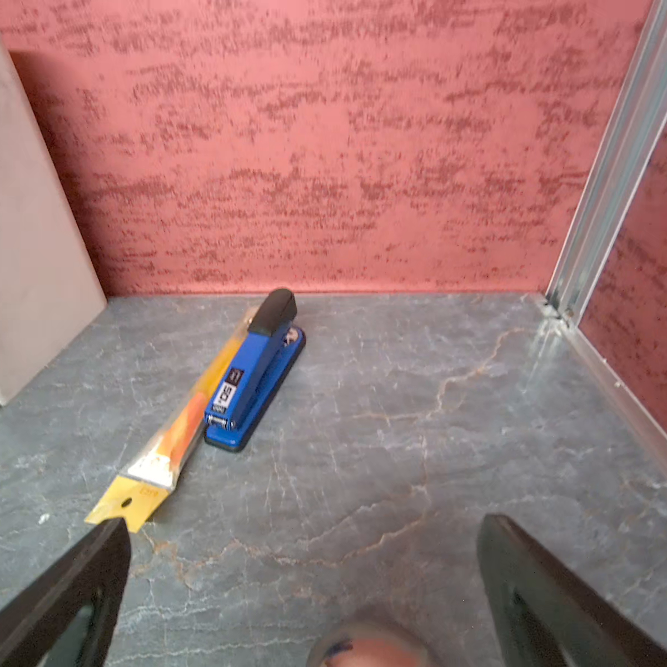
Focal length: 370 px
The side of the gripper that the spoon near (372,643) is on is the right.
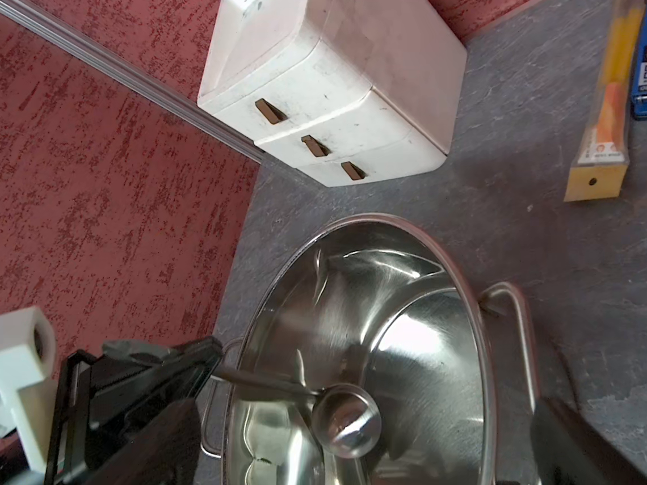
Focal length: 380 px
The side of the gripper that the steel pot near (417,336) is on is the right.
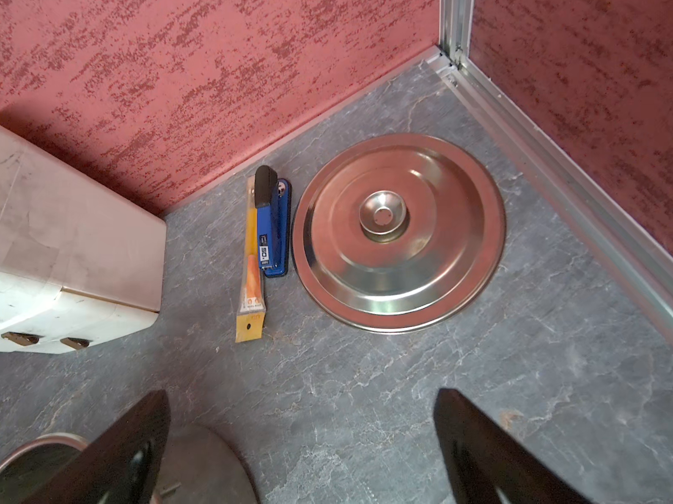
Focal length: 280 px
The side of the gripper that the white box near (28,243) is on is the left.
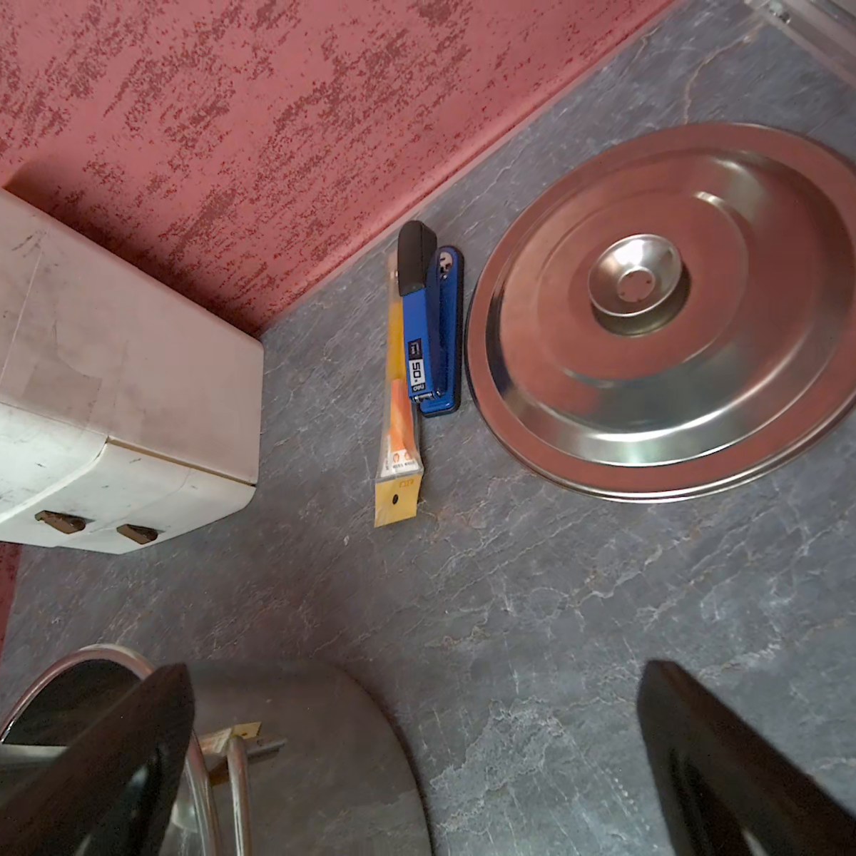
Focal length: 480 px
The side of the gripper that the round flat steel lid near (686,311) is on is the right.
